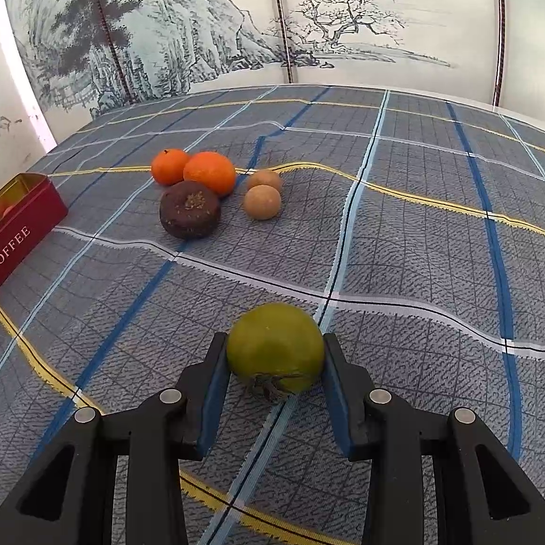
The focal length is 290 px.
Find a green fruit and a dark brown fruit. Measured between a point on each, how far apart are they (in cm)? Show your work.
Green fruit: at (275, 347), depth: about 10.0 cm
Dark brown fruit: at (190, 209), depth: about 18.5 cm
Offset in the image plane: about 8.5 cm
Depth offset = 18.5 - 10.0 = 8.5 cm
Distance = sqrt(offset in the image plane^2 + depth offset^2) = sqrt(8.5^2 + 8.5^2) = 12.0 cm
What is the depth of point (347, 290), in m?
0.15
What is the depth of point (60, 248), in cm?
22.4
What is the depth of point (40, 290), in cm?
18.9
